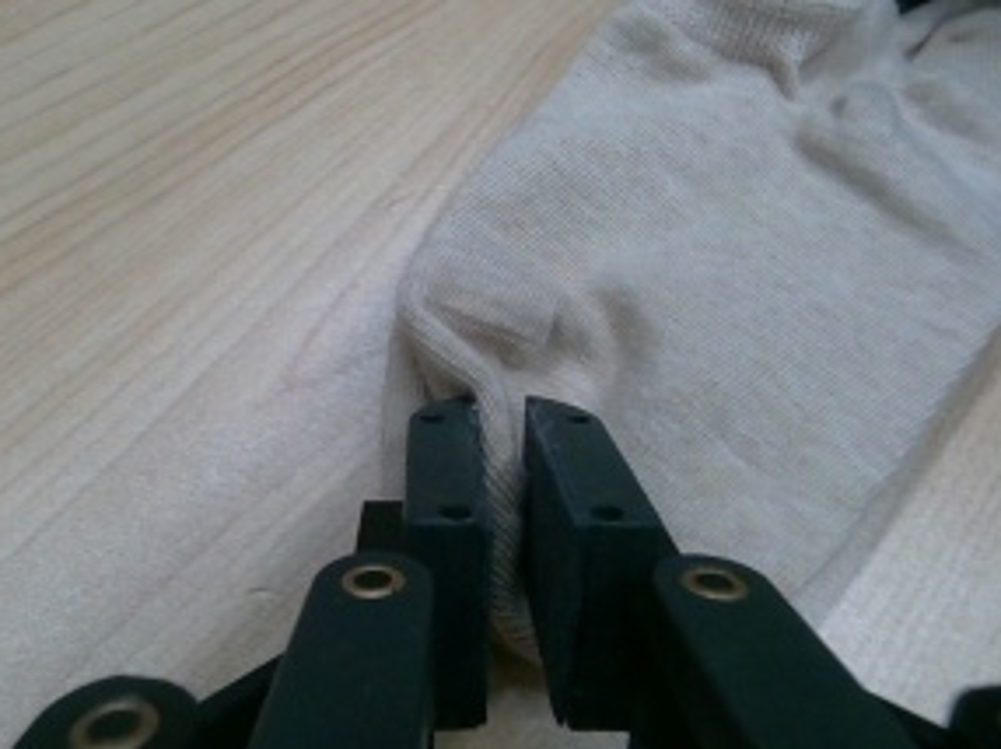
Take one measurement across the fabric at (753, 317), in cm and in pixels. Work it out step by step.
Actual size ~ 7.9 cm
Opposite edges: (486, 161), (930, 421)
Apparent size = sqrt((930 - 486)**2 + (421 - 161)**2) = 515 px
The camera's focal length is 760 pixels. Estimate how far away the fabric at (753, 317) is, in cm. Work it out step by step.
Distance = focal length * actual size / apparent size = 760 * 7.9 / 515 = 11.7 cm
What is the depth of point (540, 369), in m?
0.109
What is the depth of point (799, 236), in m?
0.127
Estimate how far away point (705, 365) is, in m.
0.108
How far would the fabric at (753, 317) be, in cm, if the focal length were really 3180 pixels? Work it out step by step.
Distance = focal length * actual size / apparent size = 3180 * 7.9 / 515 = 48.8 cm
